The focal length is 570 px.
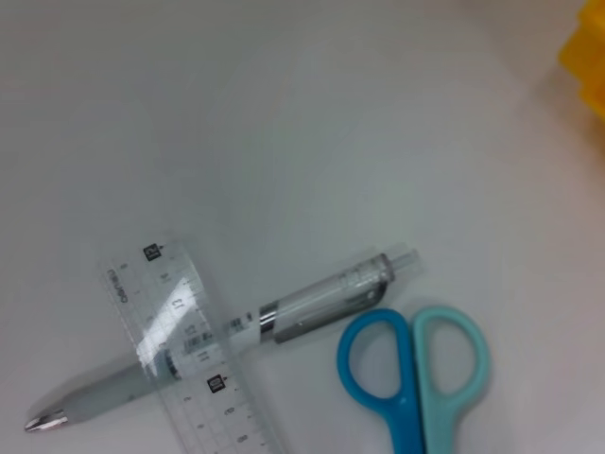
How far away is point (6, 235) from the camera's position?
0.216 metres

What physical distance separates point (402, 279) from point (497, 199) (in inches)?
1.87

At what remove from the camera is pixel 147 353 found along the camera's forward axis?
0.200 metres

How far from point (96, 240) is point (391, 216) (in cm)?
11.1

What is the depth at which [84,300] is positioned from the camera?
0.211 meters

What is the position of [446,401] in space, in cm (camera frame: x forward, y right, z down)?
(19.8, 4.7, 5.9)

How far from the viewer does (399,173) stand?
8.62 inches

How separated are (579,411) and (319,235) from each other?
0.360 ft

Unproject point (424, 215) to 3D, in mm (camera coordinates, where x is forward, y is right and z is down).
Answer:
(215, 44, -5)

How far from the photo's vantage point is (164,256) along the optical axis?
0.680ft

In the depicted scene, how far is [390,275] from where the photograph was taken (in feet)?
0.675

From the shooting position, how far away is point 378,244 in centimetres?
21.3

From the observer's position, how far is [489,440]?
7.84 inches

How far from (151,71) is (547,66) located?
0.156 meters

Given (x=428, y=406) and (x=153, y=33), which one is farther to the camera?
(x=153, y=33)

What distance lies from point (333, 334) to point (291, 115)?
0.282ft

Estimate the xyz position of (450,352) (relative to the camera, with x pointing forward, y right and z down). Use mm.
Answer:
(205, 51, 44)

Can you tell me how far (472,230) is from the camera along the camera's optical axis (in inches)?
8.42

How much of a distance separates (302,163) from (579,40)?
3.98 inches

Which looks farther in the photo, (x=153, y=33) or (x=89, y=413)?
(x=153, y=33)
